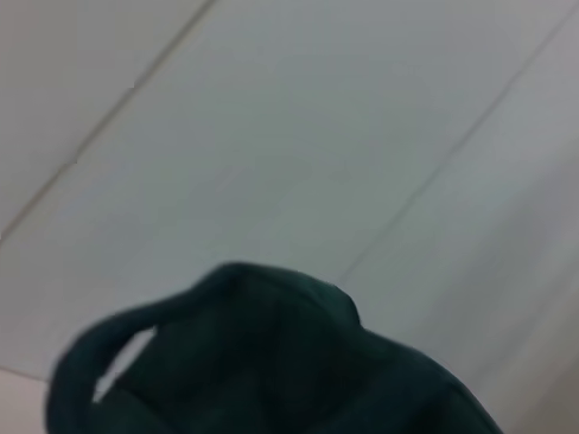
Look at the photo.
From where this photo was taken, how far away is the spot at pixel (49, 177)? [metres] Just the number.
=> 0.458
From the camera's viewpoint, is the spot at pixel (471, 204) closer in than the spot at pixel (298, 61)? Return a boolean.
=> false
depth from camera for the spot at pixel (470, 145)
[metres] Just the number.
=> 0.771
